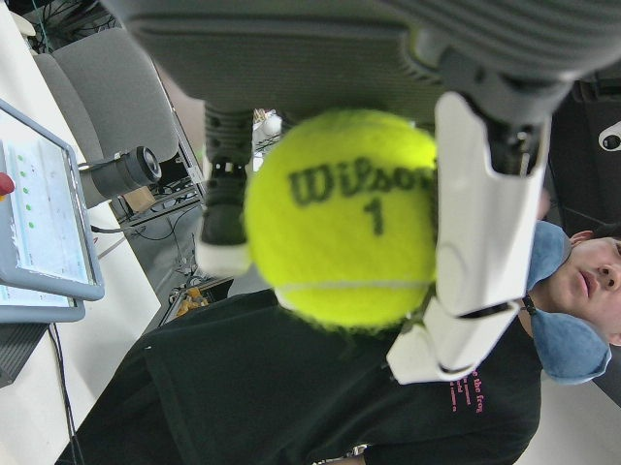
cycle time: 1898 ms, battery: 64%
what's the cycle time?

1898 ms

The ball seen at x=340, y=218 — depth, in cm?

9.3cm.

Which object, point x=397, y=314 or point x=11, y=98, has more distance to the camera?

Point x=11, y=98.

What's the distance from my viewpoint to point x=398, y=38, in cm?

7.3cm.

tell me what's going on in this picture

a robot gripper is holding a yellow-green wilson tennis ball, with a person in a black t-shirt and a blue neck pillow behind it and a white desk with a screen off to the left.

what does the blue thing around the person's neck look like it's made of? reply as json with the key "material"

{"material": "soft fabric"}

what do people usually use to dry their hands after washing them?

a towel

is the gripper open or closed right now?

closed around a tennis ball

Along the viewing direction, how far away is point x=435, y=292, in cm?

9.8cm.

